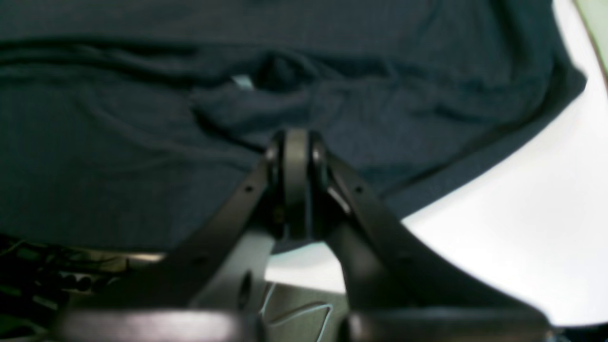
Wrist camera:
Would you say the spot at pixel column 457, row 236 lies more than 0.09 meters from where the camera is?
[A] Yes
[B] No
A

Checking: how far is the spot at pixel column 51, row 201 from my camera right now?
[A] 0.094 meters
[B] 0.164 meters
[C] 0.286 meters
B

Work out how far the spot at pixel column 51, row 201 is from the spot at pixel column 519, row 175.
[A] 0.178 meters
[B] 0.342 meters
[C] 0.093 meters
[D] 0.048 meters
B

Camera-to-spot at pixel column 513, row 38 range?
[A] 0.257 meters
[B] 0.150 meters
A

